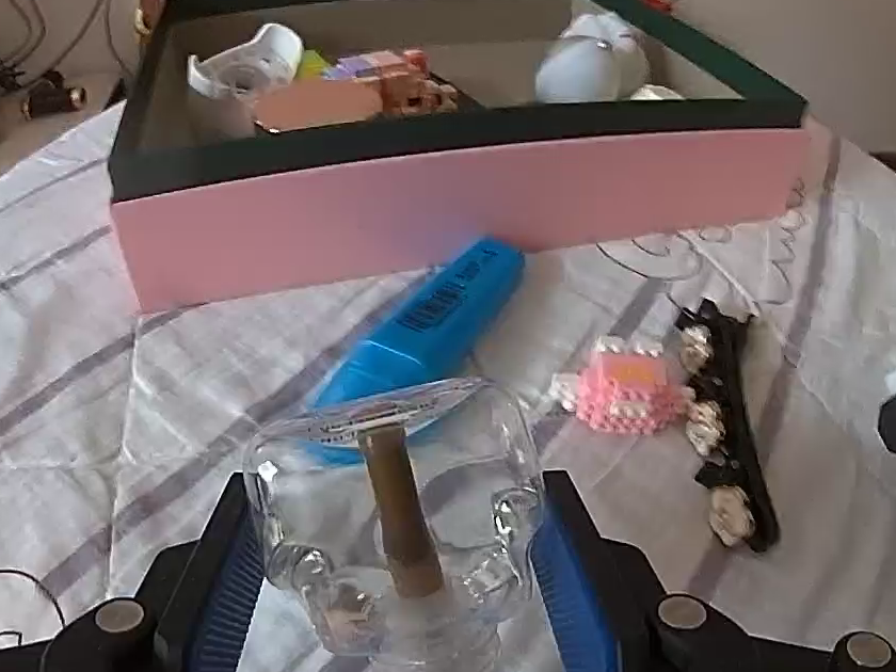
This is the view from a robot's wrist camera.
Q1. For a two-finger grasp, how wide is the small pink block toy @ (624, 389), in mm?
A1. approximately 29 mm

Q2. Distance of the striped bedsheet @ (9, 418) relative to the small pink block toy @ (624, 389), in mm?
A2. approximately 182 mm

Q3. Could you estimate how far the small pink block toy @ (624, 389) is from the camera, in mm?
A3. approximately 168 mm

